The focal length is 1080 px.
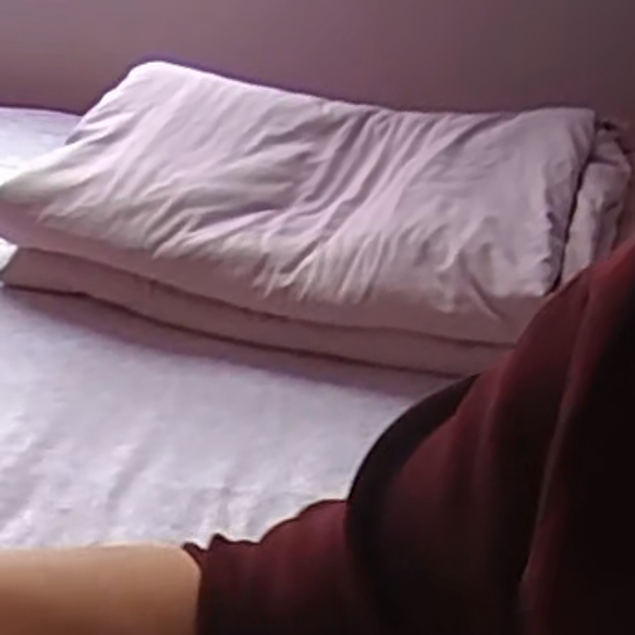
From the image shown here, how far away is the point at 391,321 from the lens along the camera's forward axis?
1.014 m

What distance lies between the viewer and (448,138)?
4.167 feet

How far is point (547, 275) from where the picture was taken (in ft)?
3.348

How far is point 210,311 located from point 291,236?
0.123m

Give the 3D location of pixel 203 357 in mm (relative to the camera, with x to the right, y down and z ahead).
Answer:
(-114, 40, 1071)

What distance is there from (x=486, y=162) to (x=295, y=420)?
0.391 m

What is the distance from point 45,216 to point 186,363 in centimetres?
22.0

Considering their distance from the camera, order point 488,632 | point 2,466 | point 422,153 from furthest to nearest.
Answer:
point 422,153 > point 2,466 > point 488,632

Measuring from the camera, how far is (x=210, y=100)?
134.2 centimetres

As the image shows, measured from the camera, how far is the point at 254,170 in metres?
1.205

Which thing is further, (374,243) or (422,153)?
(422,153)

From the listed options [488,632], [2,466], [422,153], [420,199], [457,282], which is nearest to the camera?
[488,632]

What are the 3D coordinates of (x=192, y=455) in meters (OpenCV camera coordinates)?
(-0.111, 0.123, 0.952)

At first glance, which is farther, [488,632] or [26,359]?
[26,359]

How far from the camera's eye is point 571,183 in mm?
1162

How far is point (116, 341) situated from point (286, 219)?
0.224 meters

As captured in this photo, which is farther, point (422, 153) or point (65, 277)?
point (422, 153)

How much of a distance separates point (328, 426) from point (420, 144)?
43.1 cm

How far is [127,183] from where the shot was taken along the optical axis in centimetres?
115.6

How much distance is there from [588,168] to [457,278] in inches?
10.63

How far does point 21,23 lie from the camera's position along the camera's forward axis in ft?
5.321

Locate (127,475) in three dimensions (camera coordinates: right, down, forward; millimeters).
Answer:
(-165, 138, 928)

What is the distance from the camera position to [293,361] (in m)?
1.044
